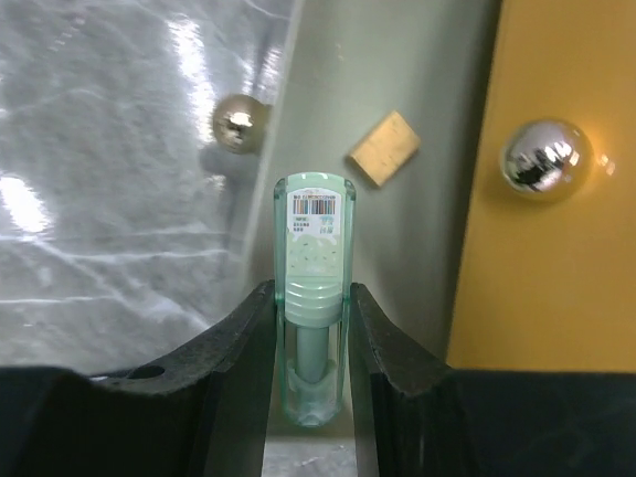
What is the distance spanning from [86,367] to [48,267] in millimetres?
52

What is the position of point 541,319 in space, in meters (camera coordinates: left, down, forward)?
(-0.063, 0.023, 0.120)

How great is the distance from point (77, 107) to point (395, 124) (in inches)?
6.02

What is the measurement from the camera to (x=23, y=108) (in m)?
0.201

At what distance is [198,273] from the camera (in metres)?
0.227

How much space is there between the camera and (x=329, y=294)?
0.137 meters

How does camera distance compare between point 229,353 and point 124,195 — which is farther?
point 124,195

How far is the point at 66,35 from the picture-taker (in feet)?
0.667

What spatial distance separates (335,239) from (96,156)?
140 millimetres

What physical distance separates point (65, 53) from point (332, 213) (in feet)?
0.529

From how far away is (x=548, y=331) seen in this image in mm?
118

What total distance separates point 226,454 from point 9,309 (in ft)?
0.605

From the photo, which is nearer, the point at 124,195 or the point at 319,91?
the point at 124,195

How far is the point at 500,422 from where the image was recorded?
3.0 cm

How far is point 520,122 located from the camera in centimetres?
13.8

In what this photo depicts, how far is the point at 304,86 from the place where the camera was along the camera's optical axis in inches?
9.27

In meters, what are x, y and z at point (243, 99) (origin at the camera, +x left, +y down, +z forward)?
(0.029, -0.053, 0.167)

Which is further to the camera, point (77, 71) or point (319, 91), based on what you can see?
point (319, 91)

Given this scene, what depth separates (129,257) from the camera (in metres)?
0.217

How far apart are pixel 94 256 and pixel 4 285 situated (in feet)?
0.131

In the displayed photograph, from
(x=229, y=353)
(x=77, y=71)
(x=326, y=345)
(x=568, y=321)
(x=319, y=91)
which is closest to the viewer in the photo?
(x=229, y=353)

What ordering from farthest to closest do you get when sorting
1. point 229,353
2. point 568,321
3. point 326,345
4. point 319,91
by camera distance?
point 319,91, point 326,345, point 568,321, point 229,353

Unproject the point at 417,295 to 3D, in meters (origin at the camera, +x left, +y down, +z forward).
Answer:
(-0.054, 0.031, 0.234)
